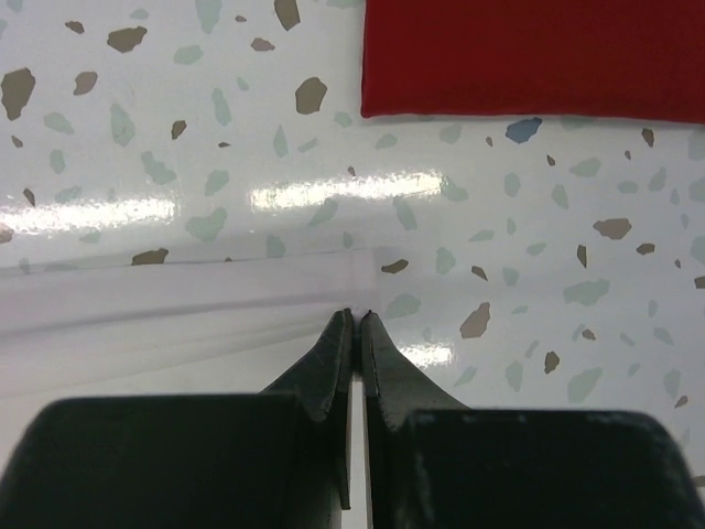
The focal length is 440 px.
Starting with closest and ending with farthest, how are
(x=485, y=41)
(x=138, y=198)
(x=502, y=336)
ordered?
(x=485, y=41), (x=138, y=198), (x=502, y=336)

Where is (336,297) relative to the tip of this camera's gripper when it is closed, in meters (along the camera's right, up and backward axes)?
(-0.012, 0.005, -0.077)

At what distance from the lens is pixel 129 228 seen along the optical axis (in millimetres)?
217

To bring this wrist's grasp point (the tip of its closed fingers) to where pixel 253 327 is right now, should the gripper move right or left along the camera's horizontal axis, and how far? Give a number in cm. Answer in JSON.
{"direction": "left", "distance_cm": 5.4}

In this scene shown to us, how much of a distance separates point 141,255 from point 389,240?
0.13m

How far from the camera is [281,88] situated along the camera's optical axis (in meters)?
0.21

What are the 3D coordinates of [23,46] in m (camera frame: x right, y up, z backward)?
(-0.161, 0.107, -0.204)

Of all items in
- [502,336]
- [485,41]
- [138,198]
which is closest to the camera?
[485,41]

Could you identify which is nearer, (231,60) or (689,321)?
(231,60)

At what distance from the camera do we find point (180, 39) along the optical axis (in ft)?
0.68

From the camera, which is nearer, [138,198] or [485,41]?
[485,41]

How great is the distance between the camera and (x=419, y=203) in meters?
0.23

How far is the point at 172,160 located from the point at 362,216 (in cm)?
9.9

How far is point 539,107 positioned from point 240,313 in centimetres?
17.7

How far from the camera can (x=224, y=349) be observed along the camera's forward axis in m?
0.23

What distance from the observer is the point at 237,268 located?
221 millimetres

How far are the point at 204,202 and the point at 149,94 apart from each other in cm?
5.8

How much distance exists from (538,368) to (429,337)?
6.5cm

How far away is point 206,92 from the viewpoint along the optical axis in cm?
21.1

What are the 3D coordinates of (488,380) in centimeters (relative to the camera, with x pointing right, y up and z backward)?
(7.0, -6.0, -23.9)

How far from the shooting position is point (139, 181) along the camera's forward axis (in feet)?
0.70

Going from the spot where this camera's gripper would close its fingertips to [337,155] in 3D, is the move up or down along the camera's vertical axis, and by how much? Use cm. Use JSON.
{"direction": "up", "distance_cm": 7.6}

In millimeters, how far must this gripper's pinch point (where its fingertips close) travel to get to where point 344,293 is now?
78

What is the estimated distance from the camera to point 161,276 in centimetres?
21.9

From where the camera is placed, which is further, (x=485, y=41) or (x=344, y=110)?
(x=344, y=110)

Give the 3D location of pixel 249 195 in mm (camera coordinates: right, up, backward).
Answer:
(-57, 38, -219)

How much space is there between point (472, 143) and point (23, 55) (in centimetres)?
22.2
